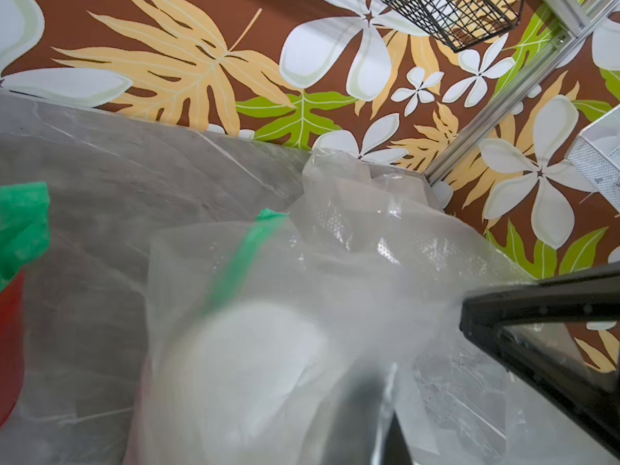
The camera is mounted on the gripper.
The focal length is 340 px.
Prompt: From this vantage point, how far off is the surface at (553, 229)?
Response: The camera is 56.5cm from the surface at (553, 229).

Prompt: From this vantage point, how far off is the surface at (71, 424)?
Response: The camera is 27.0cm from the surface at (71, 424).

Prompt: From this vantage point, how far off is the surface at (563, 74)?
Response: The camera is 54.8cm from the surface at (563, 74).

